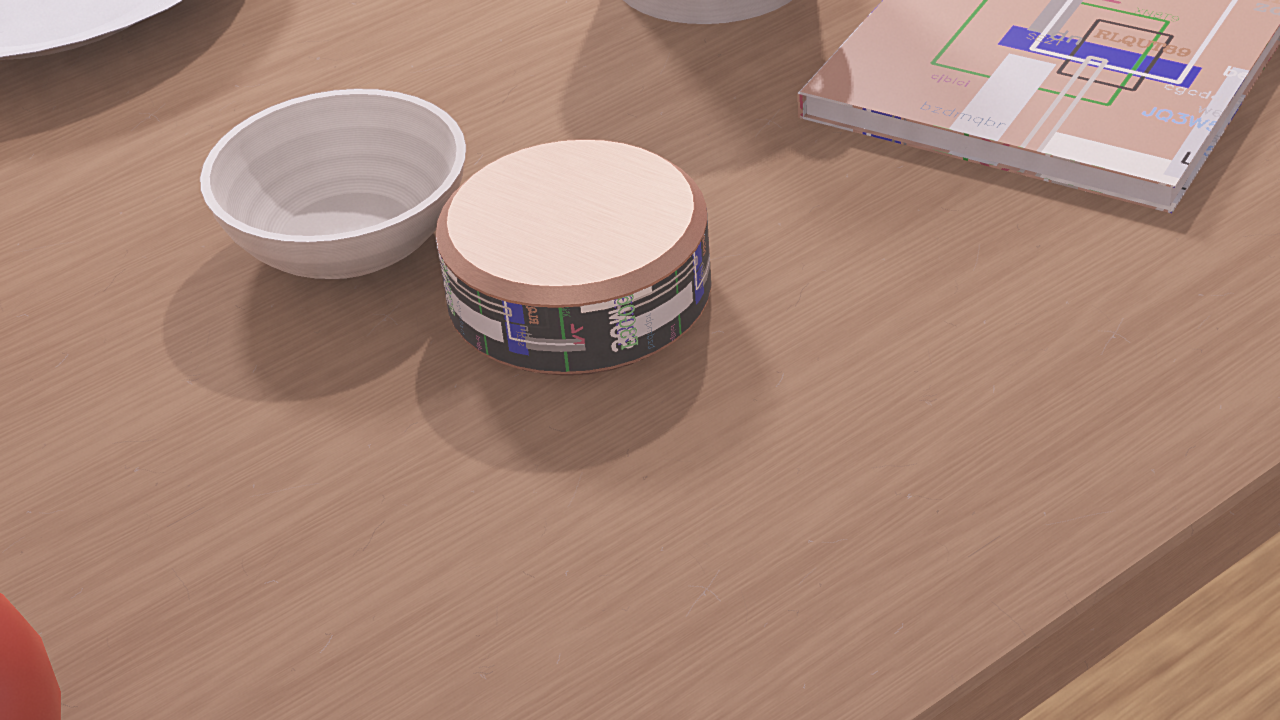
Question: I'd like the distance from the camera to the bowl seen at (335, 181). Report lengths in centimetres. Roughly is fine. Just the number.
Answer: 73

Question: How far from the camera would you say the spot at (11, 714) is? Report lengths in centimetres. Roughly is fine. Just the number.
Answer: 49

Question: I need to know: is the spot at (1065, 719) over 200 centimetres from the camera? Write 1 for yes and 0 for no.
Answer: 0

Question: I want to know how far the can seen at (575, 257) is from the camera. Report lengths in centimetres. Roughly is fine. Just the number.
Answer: 64

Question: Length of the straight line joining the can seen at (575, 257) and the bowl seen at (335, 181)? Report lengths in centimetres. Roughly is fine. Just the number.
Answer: 13

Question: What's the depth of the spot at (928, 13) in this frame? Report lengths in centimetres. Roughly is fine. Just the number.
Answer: 78

